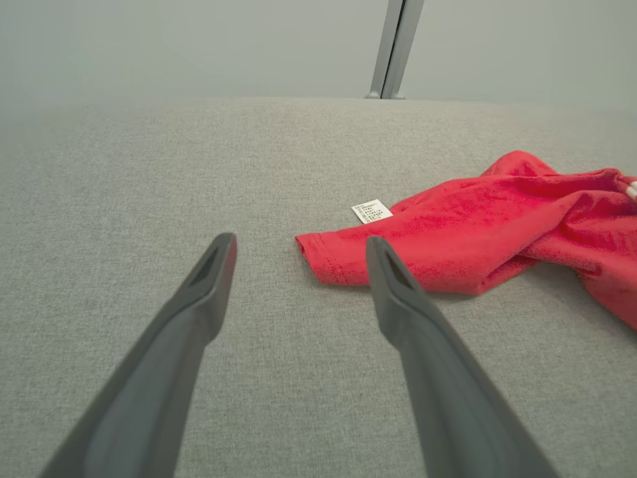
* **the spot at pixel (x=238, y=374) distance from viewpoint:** 7.3 inches
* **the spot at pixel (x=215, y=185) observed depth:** 11.0 inches
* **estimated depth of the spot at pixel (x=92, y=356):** 7.0 inches
